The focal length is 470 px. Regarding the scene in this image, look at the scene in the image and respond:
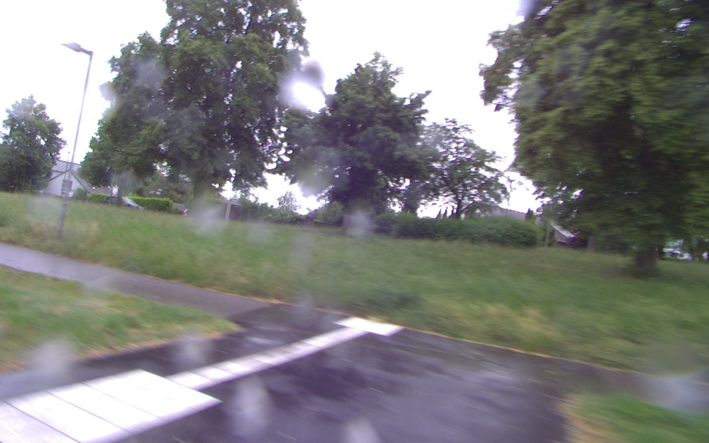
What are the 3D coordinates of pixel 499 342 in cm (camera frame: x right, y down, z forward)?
(237, 192, 786)

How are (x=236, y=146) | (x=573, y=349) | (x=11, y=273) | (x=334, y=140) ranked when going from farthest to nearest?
(x=236, y=146)
(x=334, y=140)
(x=11, y=273)
(x=573, y=349)

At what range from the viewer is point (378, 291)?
28.9 ft

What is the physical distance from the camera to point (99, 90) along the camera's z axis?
1023 inches

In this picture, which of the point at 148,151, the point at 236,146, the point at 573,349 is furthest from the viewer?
the point at 236,146

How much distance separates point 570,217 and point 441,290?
6.64m

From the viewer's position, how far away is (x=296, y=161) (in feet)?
66.0

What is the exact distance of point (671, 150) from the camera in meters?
11.3

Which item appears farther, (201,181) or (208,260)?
(201,181)

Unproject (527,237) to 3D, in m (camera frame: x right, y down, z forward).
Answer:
(7.67, 0.70, 21.44)

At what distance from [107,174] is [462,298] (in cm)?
3492

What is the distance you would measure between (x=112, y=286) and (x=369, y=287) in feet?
15.1

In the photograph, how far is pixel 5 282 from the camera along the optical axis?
641 cm

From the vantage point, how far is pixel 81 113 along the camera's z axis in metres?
11.7

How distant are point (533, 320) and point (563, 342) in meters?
0.55

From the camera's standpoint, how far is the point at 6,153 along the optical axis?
4107 centimetres

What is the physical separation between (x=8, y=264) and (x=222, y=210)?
39.6 metres

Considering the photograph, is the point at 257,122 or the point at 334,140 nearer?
the point at 334,140

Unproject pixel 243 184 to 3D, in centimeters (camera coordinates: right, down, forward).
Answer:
(-634, -204, 2626)

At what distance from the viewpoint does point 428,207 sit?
25.8 meters

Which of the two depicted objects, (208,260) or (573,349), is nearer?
(573,349)

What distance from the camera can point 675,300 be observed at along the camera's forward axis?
9716 mm

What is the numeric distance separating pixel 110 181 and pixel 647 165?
35594 mm
